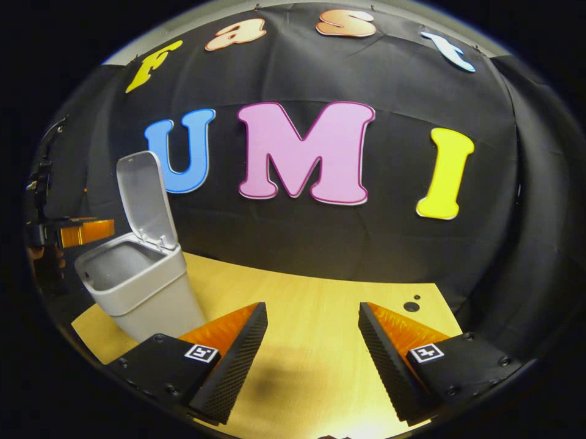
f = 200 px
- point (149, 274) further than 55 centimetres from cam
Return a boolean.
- False
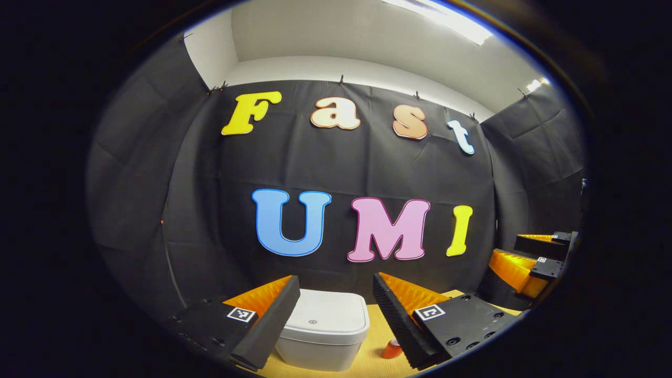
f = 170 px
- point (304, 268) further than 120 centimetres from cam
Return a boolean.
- False
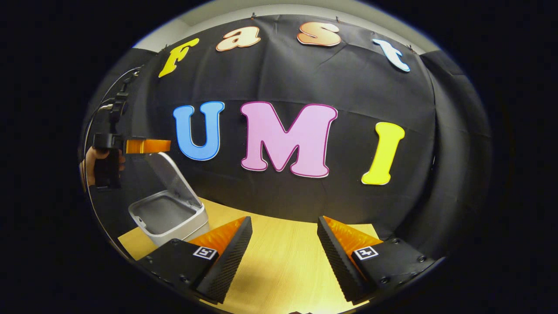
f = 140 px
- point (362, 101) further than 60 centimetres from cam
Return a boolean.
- False
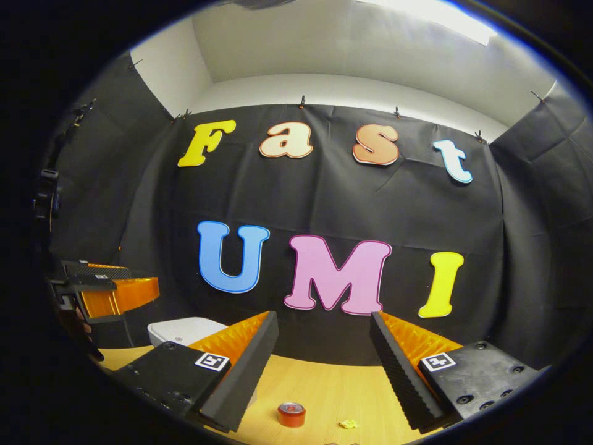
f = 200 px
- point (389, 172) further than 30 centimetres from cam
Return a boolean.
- True
